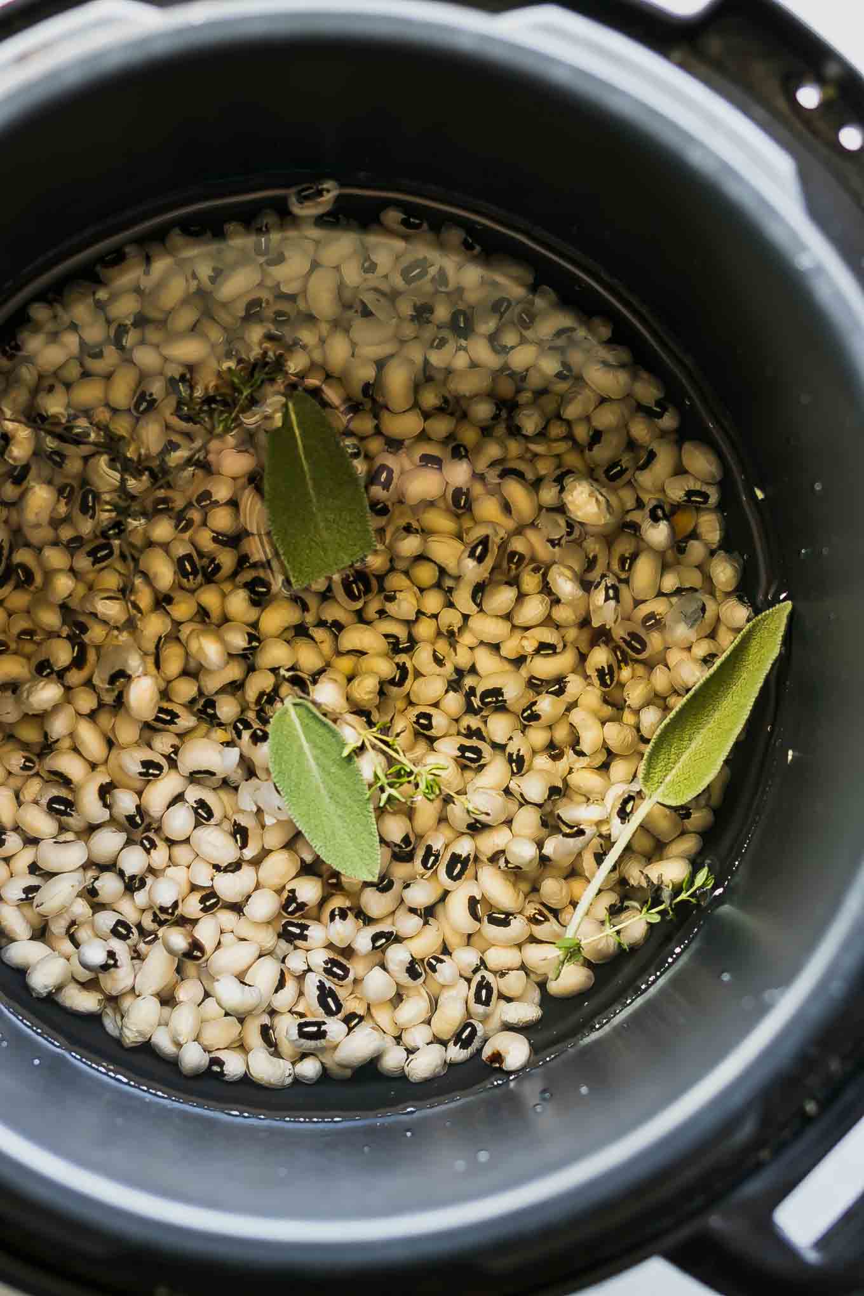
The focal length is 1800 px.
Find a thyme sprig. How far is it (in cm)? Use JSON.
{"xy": [645, 913], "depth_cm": 41.5}
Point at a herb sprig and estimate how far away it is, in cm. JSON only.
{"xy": [697, 735], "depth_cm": 41.2}
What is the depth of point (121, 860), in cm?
43.9
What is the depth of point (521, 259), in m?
0.437
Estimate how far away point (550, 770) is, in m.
0.442
